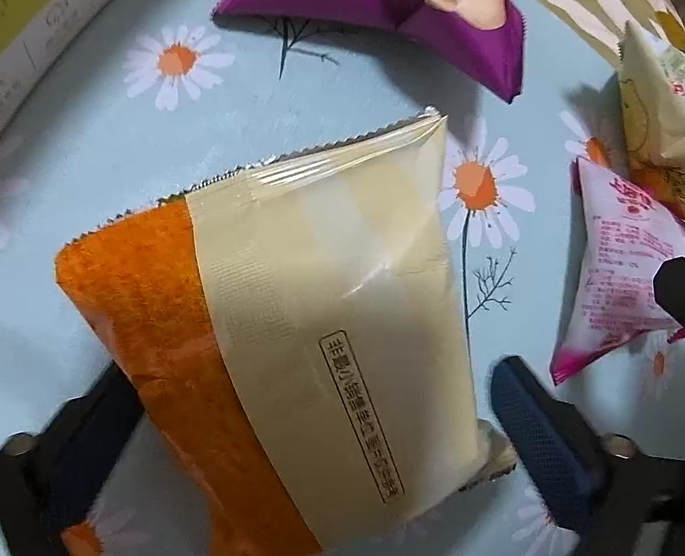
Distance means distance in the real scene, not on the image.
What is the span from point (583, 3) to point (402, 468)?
2.575 ft

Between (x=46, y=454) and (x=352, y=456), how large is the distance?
0.06 metres

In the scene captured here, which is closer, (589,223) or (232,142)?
(232,142)

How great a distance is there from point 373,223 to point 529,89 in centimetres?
15.6

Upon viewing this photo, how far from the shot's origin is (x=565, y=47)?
198 millimetres

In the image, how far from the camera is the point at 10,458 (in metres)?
0.06

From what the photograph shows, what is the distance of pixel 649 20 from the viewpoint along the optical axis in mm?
585

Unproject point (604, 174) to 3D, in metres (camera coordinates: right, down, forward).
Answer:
(0.128, -0.047, 0.170)

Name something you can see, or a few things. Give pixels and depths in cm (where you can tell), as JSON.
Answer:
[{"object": "orange-and-cream snack packet", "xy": [283, 338], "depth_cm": 7.4}, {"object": "pink packet", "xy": [624, 265], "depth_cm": 14.3}, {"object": "daisy-print tablecloth", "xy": [4, 366], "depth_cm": 9.8}, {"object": "pale yellow packet", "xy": [677, 135]}]

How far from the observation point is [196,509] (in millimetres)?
111

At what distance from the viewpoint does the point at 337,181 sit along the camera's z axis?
0.263 feet

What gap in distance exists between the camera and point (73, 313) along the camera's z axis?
4.26 inches

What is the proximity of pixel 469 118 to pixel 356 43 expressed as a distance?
5.6 centimetres

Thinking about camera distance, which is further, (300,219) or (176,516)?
(176,516)

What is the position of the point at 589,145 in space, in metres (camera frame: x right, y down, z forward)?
(0.133, -0.067, 0.187)

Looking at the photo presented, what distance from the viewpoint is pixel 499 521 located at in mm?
140

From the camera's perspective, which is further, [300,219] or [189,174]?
[189,174]

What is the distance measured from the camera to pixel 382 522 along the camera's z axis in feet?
0.29
